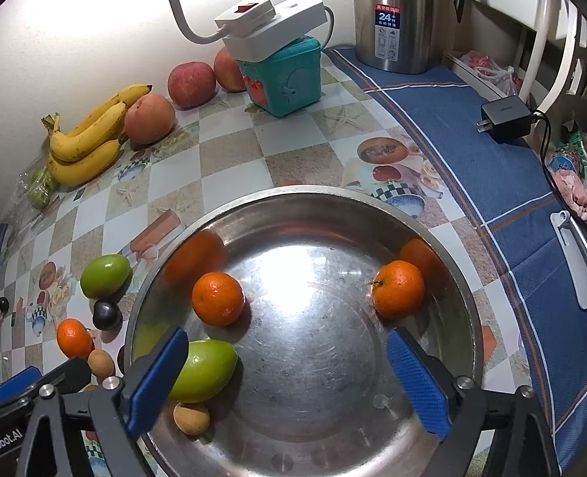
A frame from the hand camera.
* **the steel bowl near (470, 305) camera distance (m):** 0.126
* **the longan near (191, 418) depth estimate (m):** 0.124
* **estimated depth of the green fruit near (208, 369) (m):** 0.132
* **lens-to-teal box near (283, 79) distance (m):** 0.233
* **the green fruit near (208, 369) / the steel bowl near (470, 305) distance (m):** 0.165
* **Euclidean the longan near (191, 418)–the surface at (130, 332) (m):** 0.074
